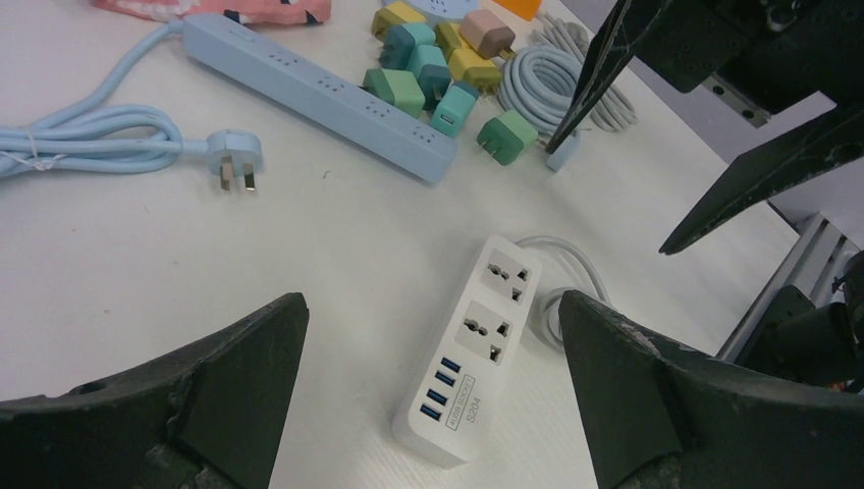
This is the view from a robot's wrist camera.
> Measuring distance in pixels from the image's bottom edge, which of the white power strip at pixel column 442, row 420 or the plug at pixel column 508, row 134 is farther?
[1] the plug
[2] the white power strip
[1]
> Would the plug need a longer hook than the white power strip to pull it in to the camera?
[1] yes
[2] no
[1]
> Would the white power strip have a smaller row number than the plug in an image array where row 0 is the top?
[1] no
[2] yes
[1]
> With equal real widths, which would appear wider in the image: the white power strip or the plug?
[1] the plug
[2] the white power strip
[2]
